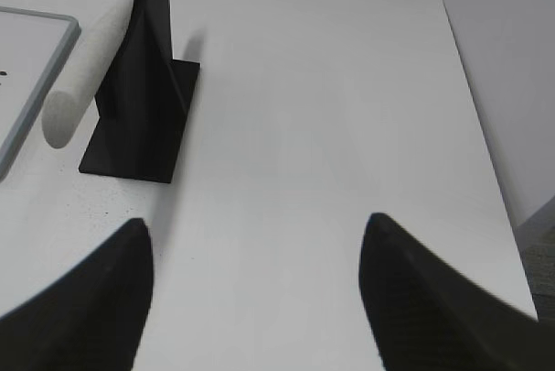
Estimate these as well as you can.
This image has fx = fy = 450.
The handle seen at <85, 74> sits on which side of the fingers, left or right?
left
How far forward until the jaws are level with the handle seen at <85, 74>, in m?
roughly 0.159 m
